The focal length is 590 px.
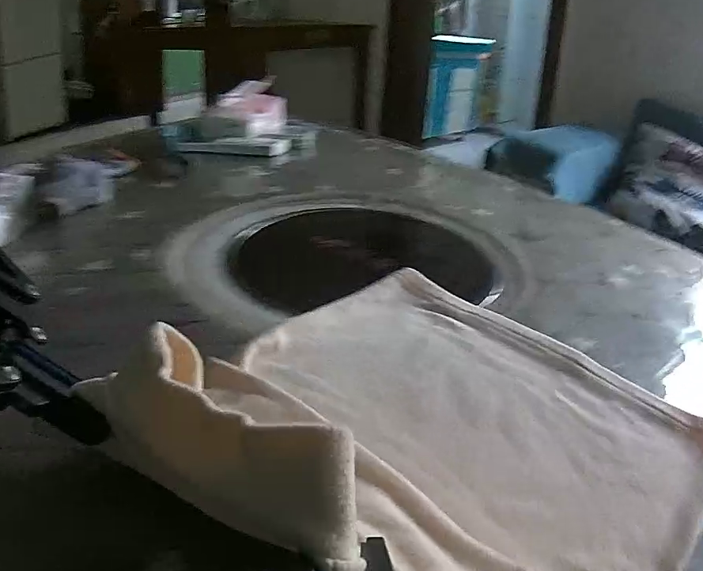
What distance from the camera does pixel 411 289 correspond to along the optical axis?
467mm

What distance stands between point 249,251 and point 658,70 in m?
2.049

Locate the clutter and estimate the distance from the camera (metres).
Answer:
[245, 122], 0.829 metres

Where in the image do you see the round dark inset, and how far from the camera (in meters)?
[363, 255], 0.540 meters

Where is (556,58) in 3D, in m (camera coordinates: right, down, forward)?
(0.822, -0.965, 2.200)

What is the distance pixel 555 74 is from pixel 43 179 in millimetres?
2143

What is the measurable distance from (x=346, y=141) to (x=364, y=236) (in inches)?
14.27

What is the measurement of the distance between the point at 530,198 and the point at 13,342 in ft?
2.095

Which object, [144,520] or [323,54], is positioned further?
[323,54]

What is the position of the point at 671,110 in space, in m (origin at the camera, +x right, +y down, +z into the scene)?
(1.153, -0.700, 1.874)

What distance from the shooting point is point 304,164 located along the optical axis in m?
0.785

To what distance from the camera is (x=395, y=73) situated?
9.213 feet

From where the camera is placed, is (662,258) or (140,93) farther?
(140,93)

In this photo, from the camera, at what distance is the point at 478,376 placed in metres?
0.370

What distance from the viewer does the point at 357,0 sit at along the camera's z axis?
8.854 feet

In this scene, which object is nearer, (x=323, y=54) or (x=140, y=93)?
(x=323, y=54)

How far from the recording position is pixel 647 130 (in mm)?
1880

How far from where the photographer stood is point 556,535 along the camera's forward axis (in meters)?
0.259

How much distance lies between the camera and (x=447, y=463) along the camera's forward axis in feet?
0.984
